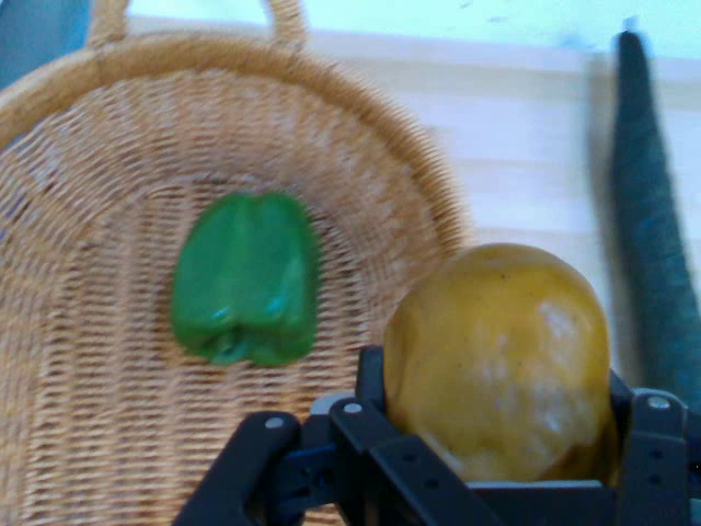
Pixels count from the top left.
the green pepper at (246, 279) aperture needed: 70 mm
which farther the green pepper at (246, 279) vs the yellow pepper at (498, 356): the green pepper
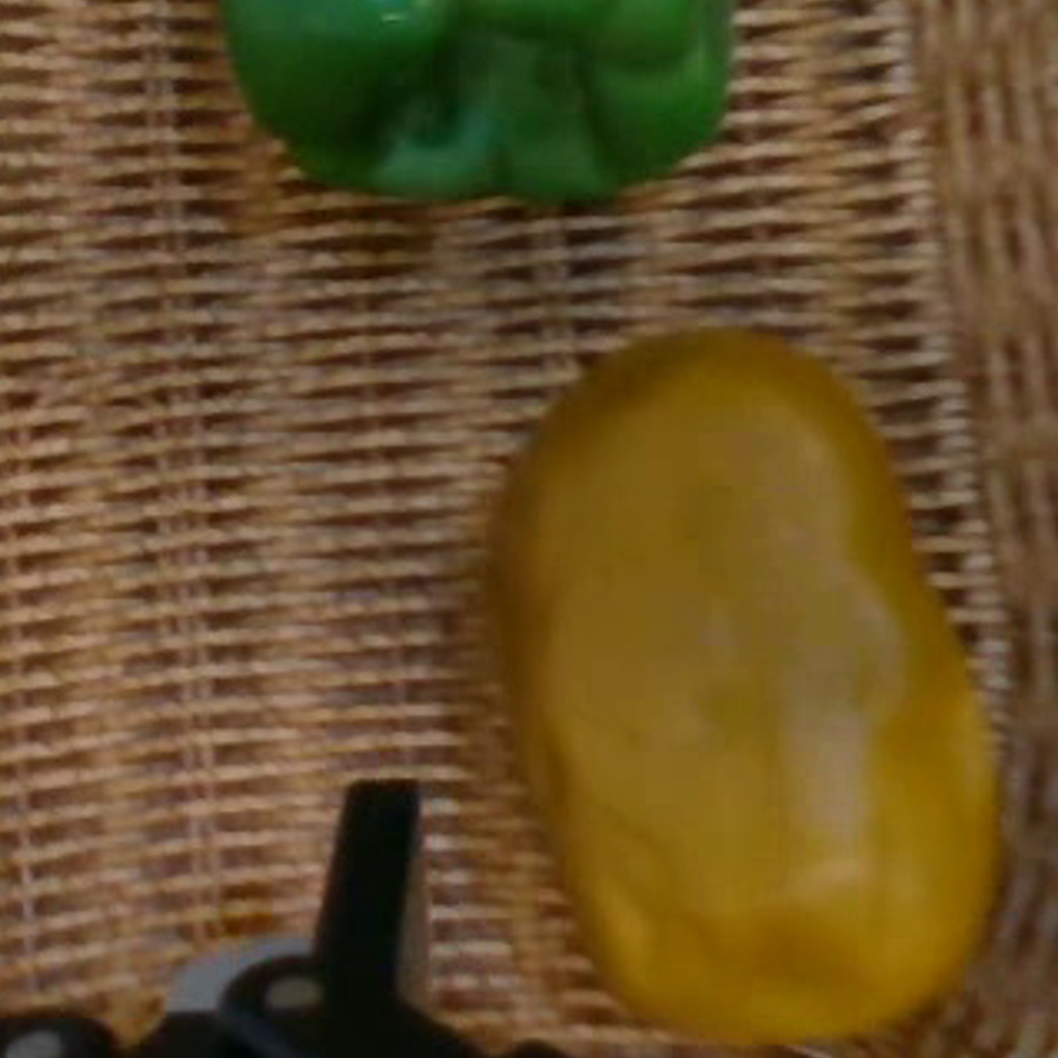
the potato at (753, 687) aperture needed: 56 mm
